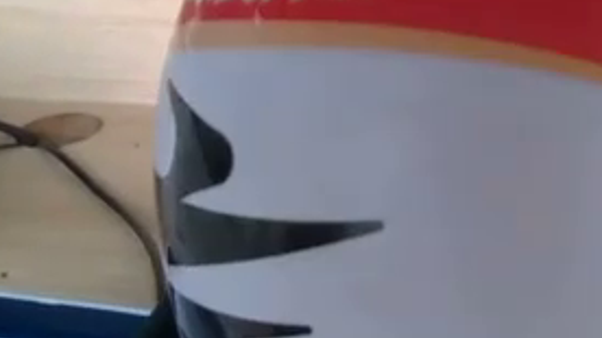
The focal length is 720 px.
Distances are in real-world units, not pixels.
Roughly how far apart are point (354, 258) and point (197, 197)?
1.7cm

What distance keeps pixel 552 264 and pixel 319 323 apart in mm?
22

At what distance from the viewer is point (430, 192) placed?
2.38 inches

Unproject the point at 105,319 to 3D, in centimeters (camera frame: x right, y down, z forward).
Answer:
(-4.9, 3.9, 19.1)

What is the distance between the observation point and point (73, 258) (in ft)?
1.130

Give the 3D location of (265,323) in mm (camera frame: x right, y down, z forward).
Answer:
(-3, 15, 69)

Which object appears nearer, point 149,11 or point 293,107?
point 293,107

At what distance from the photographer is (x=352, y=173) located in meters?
0.062

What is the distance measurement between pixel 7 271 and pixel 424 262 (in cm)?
31.5

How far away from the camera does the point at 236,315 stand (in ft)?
0.231

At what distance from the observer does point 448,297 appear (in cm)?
6.2

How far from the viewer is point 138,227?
1.203 ft

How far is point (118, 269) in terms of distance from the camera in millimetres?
334

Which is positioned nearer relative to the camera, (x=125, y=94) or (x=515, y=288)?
(x=515, y=288)

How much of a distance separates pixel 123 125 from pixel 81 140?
27 mm

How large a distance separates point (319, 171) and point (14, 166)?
0.400 metres

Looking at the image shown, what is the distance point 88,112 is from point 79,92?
1.3cm

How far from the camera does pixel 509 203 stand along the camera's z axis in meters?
0.059

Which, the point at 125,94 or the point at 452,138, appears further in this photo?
the point at 125,94

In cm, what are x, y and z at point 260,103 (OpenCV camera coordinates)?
(-0.3, -0.6, 6.5)

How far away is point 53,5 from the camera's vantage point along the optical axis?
45.4 centimetres
